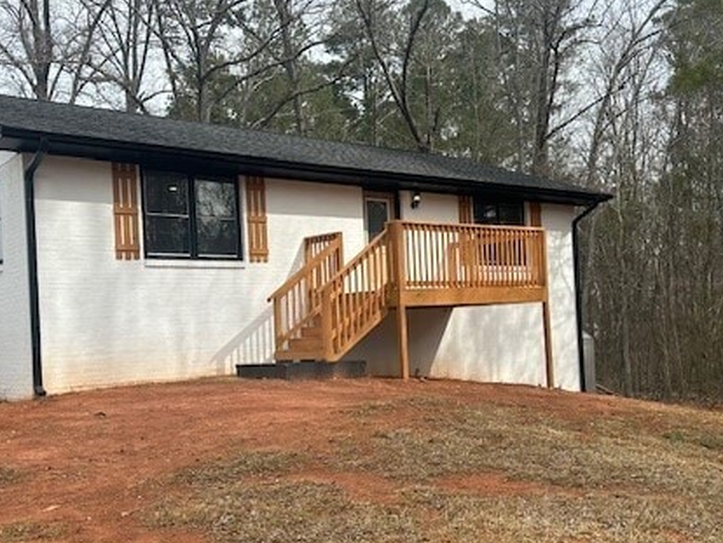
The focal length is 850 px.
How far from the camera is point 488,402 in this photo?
984 cm

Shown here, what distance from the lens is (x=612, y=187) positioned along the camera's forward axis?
83.4 feet

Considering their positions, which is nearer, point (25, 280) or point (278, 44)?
point (25, 280)

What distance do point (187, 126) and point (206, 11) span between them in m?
12.5

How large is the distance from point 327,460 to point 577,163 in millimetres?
21859

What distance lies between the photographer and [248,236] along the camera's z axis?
12.4 meters

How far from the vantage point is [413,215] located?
14.3 metres

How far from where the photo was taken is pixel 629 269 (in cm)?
2451

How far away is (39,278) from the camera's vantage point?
10.7m

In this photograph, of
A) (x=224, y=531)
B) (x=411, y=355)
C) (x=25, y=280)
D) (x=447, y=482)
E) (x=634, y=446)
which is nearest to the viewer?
(x=224, y=531)

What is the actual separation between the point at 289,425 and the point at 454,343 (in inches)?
291

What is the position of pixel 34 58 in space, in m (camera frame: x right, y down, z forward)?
(-8.99, -5.85, 24.28)

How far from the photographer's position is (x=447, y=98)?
27.1 meters

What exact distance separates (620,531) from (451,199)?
1062 centimetres

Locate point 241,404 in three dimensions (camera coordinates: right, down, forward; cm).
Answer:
(-122, 136, 878)

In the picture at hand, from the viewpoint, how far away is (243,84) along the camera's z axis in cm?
2653

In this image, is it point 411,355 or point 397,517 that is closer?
point 397,517

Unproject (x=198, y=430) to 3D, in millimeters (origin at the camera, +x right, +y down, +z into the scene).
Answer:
(-1425, 1394, 7520)

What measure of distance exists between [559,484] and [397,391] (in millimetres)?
4753

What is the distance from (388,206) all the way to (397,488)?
9.05 m

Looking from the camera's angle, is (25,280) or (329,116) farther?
(329,116)

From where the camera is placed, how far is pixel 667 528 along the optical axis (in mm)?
4667

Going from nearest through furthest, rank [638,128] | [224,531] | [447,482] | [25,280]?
[224,531]
[447,482]
[25,280]
[638,128]
